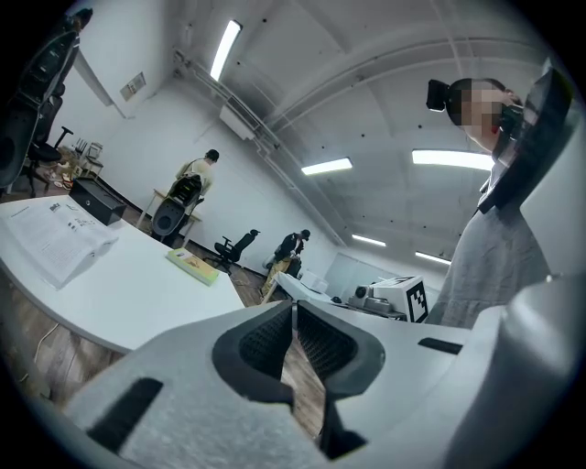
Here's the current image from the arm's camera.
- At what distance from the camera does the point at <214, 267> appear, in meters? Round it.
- 2.64 meters from the camera.
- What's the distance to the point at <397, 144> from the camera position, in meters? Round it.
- Estimated at 1.88 meters.
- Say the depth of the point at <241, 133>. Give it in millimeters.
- That's 2748 millimeters.
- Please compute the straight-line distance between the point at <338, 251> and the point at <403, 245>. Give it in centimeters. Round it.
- approx 278 centimeters
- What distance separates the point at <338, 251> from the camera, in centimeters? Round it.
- The depth is 627 centimeters.
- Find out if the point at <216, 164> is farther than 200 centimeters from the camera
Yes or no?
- Yes.
